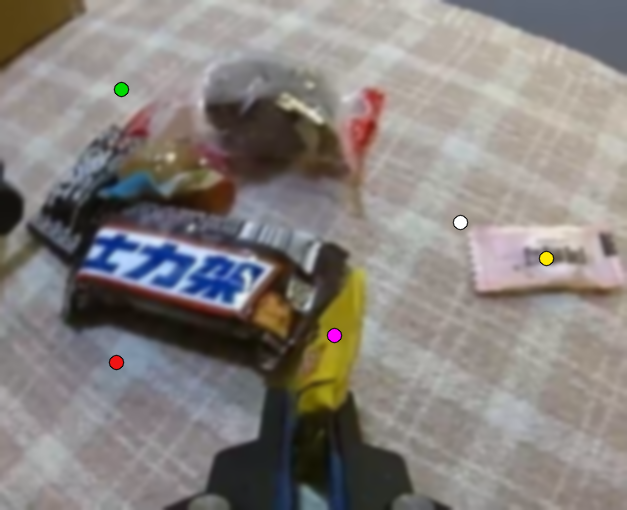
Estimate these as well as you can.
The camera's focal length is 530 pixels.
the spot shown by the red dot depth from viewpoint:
5.5 inches.
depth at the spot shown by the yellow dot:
5.8 inches.
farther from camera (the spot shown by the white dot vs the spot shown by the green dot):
The spot shown by the green dot.
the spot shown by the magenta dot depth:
5.1 inches.
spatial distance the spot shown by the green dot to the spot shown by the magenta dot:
5.9 inches.
